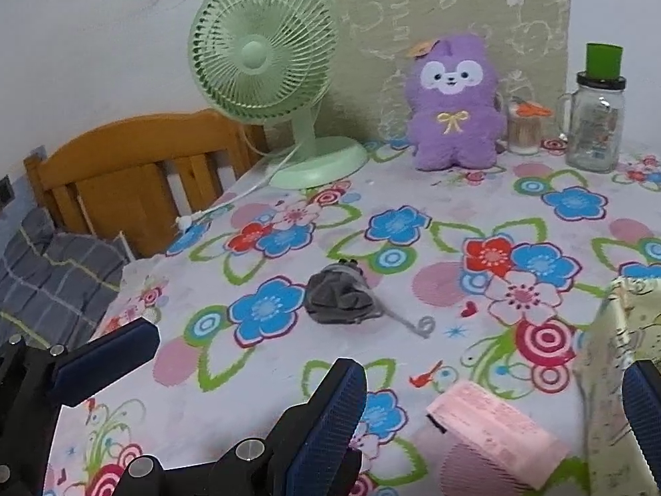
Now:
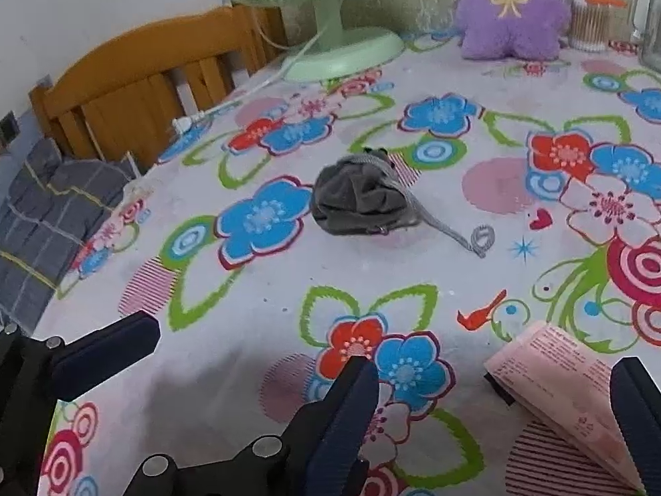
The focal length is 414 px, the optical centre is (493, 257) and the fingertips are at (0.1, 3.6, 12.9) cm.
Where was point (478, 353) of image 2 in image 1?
[422, 401]
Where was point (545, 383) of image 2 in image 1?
[465, 419]
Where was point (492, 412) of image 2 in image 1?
[432, 438]
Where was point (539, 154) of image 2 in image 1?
[471, 257]
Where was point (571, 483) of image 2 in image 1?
[485, 481]
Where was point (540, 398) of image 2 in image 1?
[462, 428]
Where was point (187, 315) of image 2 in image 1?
[213, 381]
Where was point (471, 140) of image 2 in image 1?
[420, 247]
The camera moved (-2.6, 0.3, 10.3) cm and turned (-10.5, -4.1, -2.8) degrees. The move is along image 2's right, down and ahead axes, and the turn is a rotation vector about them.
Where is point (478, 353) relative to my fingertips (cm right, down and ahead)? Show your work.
In image 1: (422, 401)
Lens distortion: too large to triangulate
Depth by eye: about 19.3 cm
Right of the camera = (x - centre x) * depth / focal length = (478 - 493) * 19.3 / 414 = -0.7 cm
Down from the camera = (y - centre y) * depth / focal length = (353 - 257) * 19.3 / 414 = 4.5 cm
From the fingertips = (right, down, depth) - fingertips = (-0.7, 4.5, 19.3) - (0.1, 3.6, 12.9) = (-0.8, 0.9, 6.4) cm
Between the fingers? no
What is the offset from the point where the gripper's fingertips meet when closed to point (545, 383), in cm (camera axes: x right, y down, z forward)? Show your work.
In image 1: (465, 419)
Lens distortion: too large to triangulate
Depth by eye: about 17.2 cm
Right of the camera: about 2.3 cm
Down from the camera: about 5.4 cm
From the fingertips = (right, down, depth) - fingertips = (2.3, 5.4, 17.2) - (0.1, 3.6, 12.9) = (2.2, 1.8, 4.3) cm
Between the fingers? no
